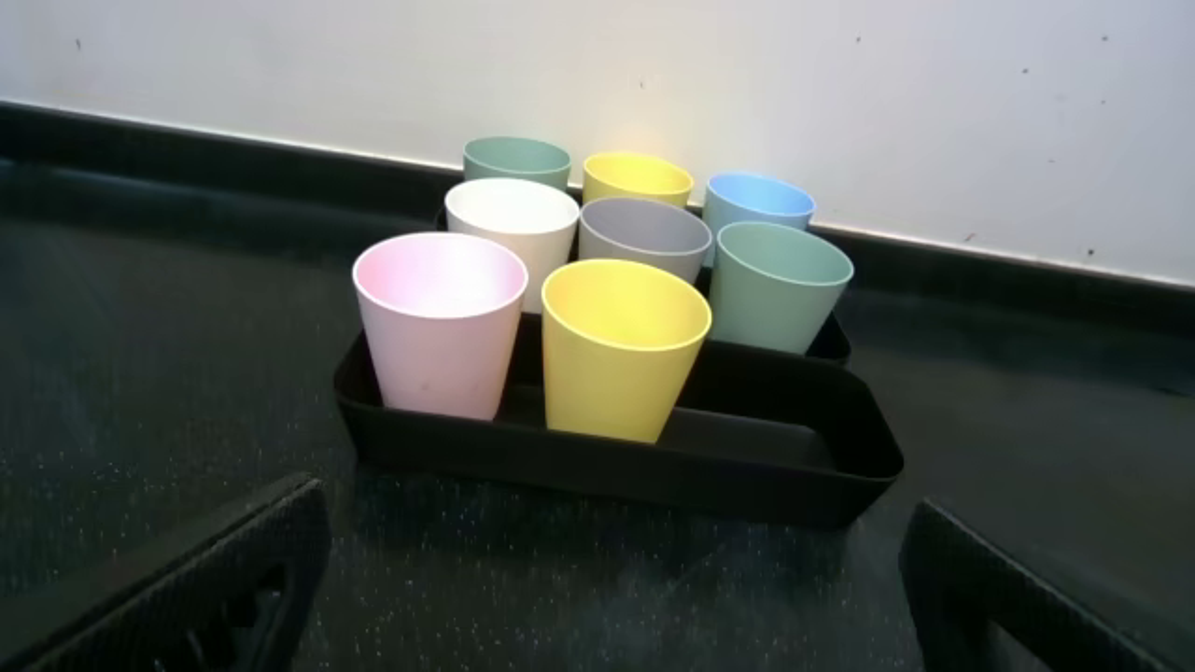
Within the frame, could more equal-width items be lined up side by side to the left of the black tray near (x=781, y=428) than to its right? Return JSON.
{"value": "yes"}
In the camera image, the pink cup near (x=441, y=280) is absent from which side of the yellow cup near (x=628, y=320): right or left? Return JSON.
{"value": "right"}
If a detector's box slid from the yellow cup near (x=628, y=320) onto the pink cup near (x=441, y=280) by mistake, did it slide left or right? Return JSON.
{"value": "left"}
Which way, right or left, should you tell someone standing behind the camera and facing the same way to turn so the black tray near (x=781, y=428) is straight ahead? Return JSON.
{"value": "right"}
